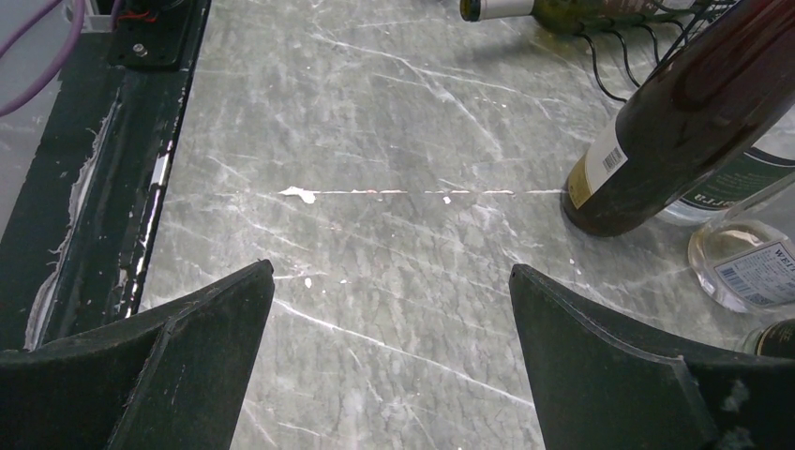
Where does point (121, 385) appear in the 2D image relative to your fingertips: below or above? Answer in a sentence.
Point (121, 385) appears below the fingertips in the 2D image.

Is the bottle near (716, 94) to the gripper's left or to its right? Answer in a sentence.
Measured against the claw, the bottle near (716, 94) lies right.

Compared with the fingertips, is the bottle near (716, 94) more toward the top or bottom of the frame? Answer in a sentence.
The bottle near (716, 94) is nearer the top of the frame than the fingertips.

